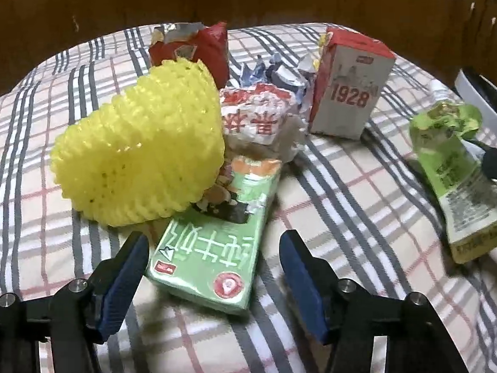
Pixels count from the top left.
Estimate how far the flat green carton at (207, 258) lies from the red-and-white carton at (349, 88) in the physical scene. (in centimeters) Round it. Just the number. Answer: 15
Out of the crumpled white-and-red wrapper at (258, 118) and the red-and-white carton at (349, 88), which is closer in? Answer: crumpled white-and-red wrapper
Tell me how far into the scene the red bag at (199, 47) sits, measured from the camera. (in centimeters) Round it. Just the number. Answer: 16
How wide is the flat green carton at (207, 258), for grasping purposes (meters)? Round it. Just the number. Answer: 0.04
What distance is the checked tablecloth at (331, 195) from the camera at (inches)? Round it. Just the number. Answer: 7
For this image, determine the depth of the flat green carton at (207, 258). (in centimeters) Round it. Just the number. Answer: 11
